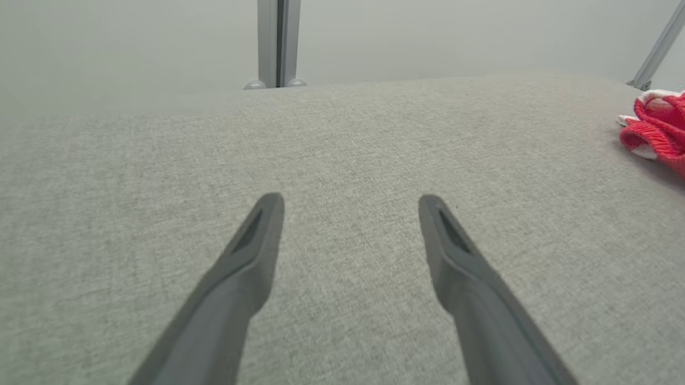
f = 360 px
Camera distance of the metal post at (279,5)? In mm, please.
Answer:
About 537 millimeters
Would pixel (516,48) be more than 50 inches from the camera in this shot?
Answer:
No
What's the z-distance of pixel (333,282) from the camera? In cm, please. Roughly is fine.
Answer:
About 14 centimeters
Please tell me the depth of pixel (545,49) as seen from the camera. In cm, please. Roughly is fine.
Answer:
About 79 centimeters
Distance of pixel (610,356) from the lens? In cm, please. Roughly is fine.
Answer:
About 13 centimeters
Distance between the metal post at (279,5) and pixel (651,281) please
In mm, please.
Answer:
About 555 millimeters
